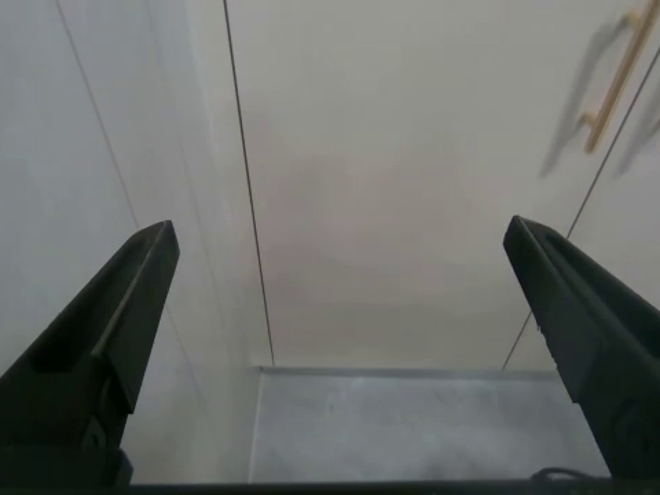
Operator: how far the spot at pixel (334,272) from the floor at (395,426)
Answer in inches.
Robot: about 14.4 in
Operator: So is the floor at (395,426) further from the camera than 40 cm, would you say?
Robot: yes
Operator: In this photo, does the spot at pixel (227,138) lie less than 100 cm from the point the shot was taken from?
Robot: yes
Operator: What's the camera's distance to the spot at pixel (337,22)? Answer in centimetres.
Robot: about 37.7 cm
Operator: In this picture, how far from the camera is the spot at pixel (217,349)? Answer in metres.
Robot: about 0.511 m
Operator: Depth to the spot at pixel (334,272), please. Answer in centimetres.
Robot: about 59.4 cm
